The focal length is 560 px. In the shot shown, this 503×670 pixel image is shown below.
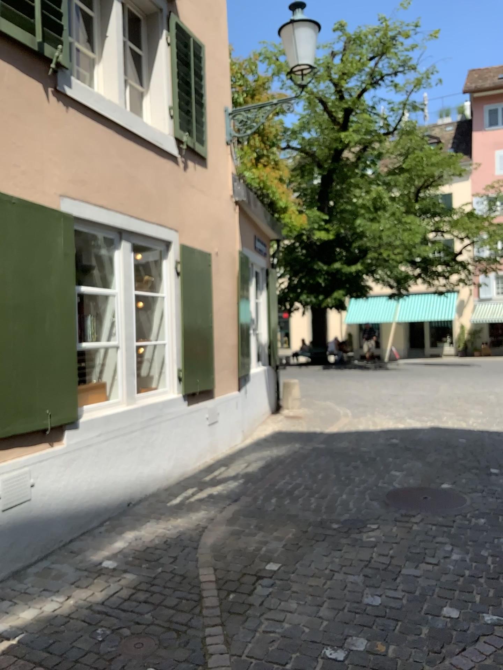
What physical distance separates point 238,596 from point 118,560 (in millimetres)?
893

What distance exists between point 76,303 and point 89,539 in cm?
168

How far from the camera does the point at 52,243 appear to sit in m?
3.77

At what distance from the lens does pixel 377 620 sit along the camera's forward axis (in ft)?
9.32

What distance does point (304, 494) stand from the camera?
189 inches

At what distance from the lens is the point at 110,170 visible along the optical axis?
455 cm

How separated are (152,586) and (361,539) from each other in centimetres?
145

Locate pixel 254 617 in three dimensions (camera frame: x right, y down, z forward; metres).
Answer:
(0.01, 1.47, 2.92)

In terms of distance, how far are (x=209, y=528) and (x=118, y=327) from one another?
185 cm

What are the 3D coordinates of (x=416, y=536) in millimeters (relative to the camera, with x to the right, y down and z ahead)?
(1126, 1398, 3875)

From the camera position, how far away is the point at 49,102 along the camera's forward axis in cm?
386

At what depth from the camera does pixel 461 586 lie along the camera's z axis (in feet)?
10.4

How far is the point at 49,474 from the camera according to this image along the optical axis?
3.73 metres

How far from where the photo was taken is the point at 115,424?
4355 mm

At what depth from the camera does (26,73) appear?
144 inches

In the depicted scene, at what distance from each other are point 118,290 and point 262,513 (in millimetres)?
2203

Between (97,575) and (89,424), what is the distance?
112 centimetres

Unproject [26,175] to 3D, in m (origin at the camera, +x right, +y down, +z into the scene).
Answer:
(-1.46, -1.02, 3.64)
